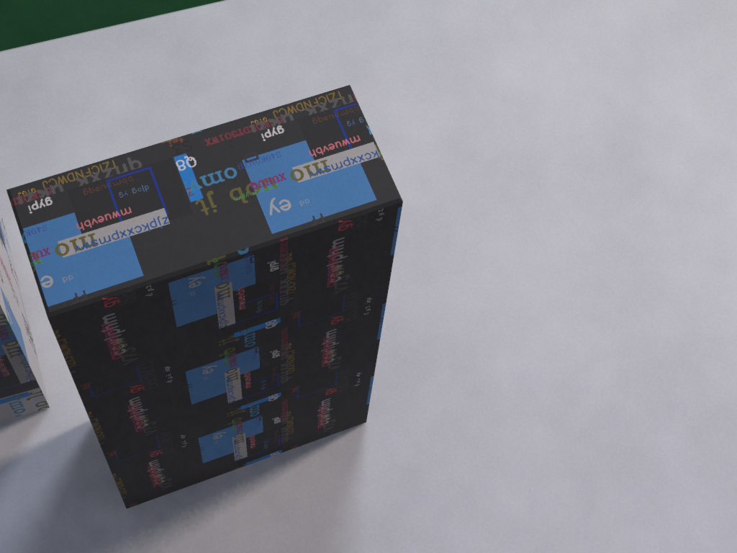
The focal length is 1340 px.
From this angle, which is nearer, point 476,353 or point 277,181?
point 277,181

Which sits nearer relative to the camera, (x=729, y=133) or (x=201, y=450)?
(x=201, y=450)

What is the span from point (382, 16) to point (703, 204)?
0.148 m

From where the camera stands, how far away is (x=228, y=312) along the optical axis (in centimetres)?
33.9

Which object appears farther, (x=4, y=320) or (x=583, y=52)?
(x=583, y=52)

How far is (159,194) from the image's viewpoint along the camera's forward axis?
0.316m

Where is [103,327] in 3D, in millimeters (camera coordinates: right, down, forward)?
(-63, 12, 318)

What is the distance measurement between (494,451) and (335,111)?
0.589 ft

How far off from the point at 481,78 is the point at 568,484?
167 millimetres

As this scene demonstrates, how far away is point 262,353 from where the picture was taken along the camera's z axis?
0.372m

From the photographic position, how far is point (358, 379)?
0.424 metres

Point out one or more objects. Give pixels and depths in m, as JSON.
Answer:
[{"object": "box", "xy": [219, 289], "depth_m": 0.324}]

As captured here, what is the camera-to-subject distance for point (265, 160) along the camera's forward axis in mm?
322

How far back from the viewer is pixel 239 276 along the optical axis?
1.058 feet

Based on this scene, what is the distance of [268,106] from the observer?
20.52 inches

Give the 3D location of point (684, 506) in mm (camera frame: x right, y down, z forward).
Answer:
(109, 79, 463)

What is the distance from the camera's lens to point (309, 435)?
45.7 centimetres

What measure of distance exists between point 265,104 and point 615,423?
181 mm
